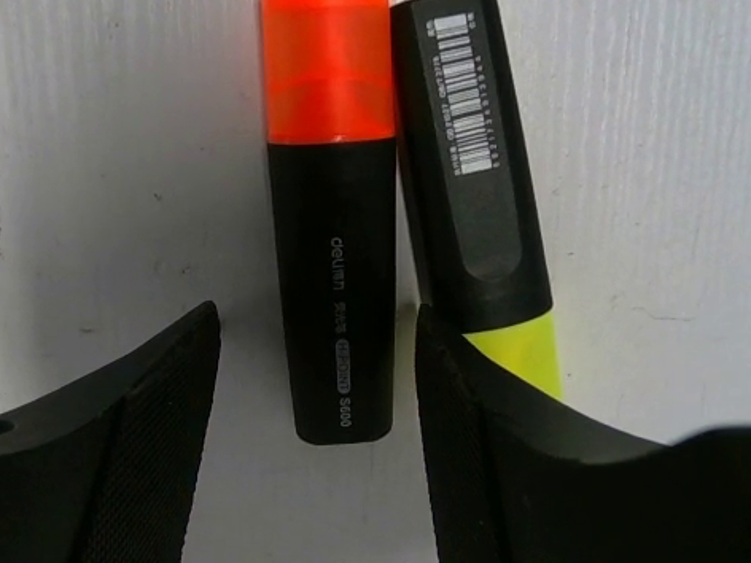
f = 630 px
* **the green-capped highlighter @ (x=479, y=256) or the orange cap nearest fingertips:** the green-capped highlighter
